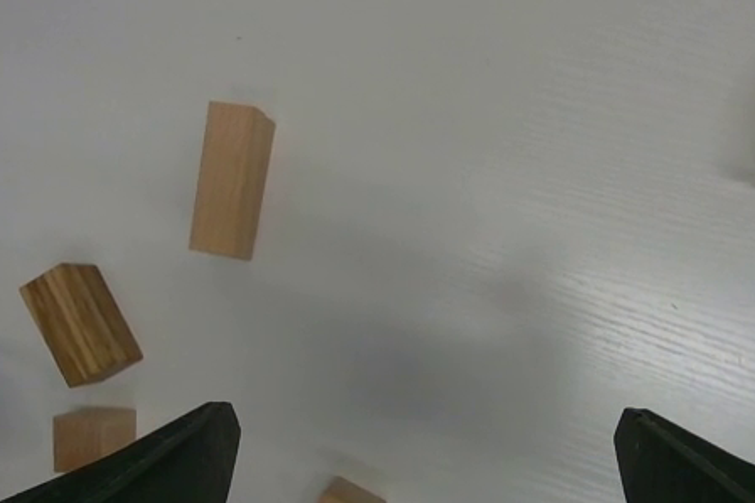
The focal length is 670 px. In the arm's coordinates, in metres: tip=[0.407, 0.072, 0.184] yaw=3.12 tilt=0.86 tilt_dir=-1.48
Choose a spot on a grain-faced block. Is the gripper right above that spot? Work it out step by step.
Grain-faced block: at (74, 311)
Spot straight below the gripper: (477, 369)
Gap right in the image ≈ -0.205 m
Gap up in the image ≈ 0.032 m
Image right, in the arm's axes = (cos(yaw), sin(yaw)) = (cos(3.12), sin(3.12)) = (-1.000, 0.022)
Image up, in the arm's axes = (-sin(yaw), cos(yaw)) = (-0.022, -1.000)
Move = gap right · image right + gap up · image up = -0.205 · (-1.000, 0.022) + 0.032 · (-0.022, -1.000) = (0.204, -0.037) m
New position = tip + move = (0.407, 0.072) + (0.204, -0.037) = (0.611, 0.035) m
Distance to move = √(0.204² + (-0.037)²) = 0.207 m
Lined up (within 0.02 m)? 0.207 ≥ 0.02, so no
